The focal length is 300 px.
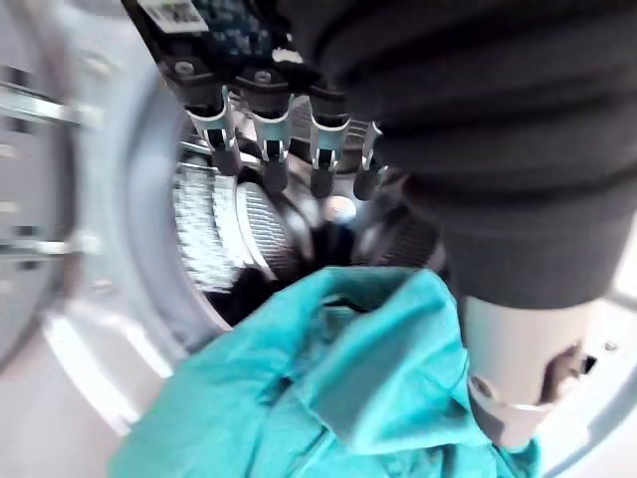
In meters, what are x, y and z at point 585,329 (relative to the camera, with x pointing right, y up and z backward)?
(0.056, -0.017, -0.065)

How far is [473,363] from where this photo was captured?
0.274 feet

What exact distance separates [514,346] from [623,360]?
165mm

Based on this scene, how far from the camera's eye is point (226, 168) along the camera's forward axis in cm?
17.4

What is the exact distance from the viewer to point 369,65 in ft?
0.180

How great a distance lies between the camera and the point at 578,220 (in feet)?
0.164

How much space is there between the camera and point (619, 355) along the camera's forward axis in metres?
0.170

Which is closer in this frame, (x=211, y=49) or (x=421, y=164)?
(x=421, y=164)

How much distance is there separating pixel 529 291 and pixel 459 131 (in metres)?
0.035

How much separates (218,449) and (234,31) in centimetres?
19.3

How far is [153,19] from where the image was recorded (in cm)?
7.8

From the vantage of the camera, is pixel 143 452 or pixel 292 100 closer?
pixel 292 100

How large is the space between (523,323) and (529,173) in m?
0.035

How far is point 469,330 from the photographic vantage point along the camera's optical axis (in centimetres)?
8.0

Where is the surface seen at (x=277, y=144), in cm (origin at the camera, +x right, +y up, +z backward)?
(-2.5, 5.3, -15.4)

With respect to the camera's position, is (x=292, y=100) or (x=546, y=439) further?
(x=546, y=439)

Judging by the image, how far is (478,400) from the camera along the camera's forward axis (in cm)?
8.7

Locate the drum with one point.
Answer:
(214, 234)
